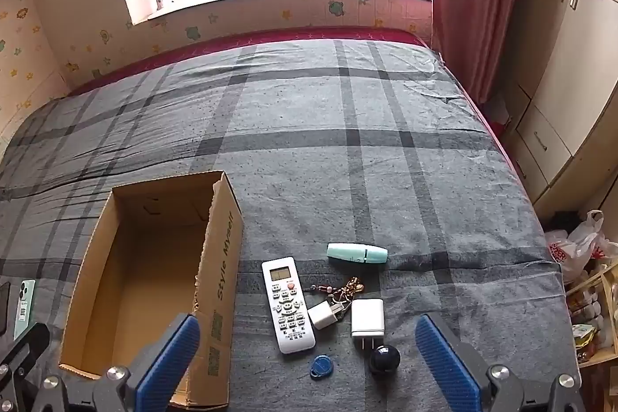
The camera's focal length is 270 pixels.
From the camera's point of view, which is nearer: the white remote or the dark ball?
the dark ball
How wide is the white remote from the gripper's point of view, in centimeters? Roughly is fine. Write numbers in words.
five centimetres
